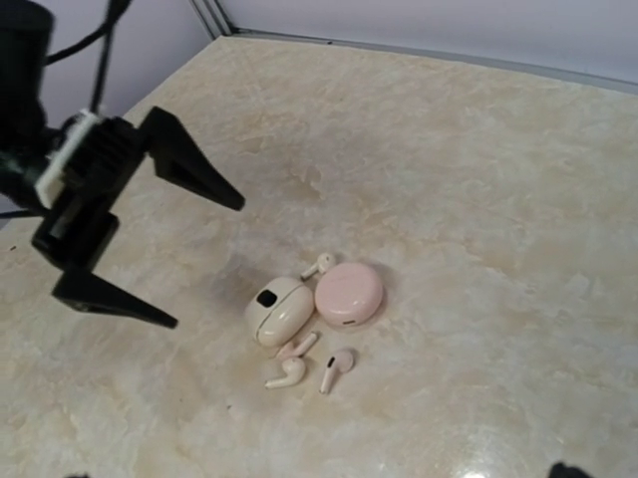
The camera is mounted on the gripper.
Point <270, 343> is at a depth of 14 in.
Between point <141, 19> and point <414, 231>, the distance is 26 in.
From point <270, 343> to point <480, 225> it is 7 in.
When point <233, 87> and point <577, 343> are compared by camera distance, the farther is point <233, 87>.
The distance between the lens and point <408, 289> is 14 in.
